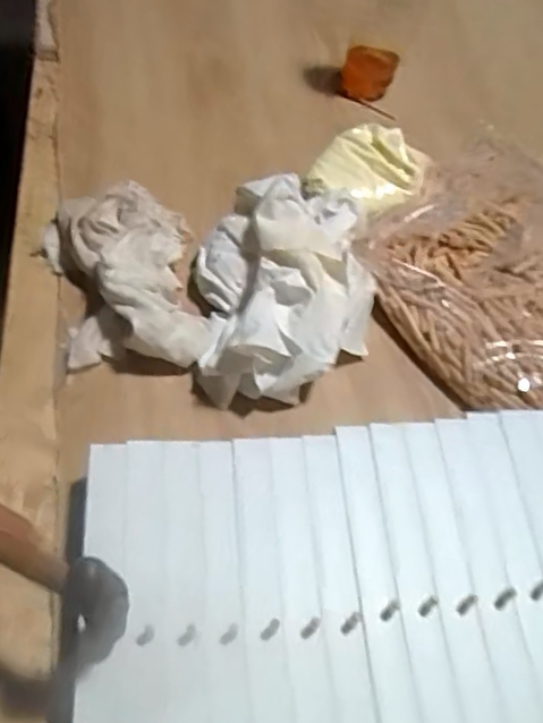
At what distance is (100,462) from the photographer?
19.23 inches

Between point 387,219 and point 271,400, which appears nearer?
point 271,400

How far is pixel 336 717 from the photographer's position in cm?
41.9

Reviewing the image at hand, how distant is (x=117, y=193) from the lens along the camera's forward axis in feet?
2.196

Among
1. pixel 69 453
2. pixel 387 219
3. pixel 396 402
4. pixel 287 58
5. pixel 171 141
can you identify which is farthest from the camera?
pixel 287 58

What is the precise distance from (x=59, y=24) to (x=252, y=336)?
0.579 meters

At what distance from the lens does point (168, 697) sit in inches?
16.34

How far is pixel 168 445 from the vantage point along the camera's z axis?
0.505 metres

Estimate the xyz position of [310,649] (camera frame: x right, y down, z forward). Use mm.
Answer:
(24, 180, 439)

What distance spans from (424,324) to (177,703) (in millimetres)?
370

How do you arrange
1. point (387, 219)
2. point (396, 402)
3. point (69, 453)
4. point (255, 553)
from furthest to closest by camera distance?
1. point (387, 219)
2. point (396, 402)
3. point (69, 453)
4. point (255, 553)

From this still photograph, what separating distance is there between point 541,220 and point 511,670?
441 mm

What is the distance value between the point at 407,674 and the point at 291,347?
0.801ft

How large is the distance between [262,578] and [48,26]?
731mm

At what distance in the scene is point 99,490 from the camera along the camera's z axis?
0.477m

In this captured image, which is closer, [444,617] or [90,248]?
[444,617]

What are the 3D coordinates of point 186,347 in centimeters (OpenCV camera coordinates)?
(-7.0, -1.1, 58.4)

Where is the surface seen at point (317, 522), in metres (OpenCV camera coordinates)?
(0.031, 0.109, 0.480)

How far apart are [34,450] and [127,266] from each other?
0.178 meters

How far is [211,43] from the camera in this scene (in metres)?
0.893

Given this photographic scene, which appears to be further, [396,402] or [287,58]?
[287,58]

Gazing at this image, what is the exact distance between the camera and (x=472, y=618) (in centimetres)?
45.9

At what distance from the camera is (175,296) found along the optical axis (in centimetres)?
62.7
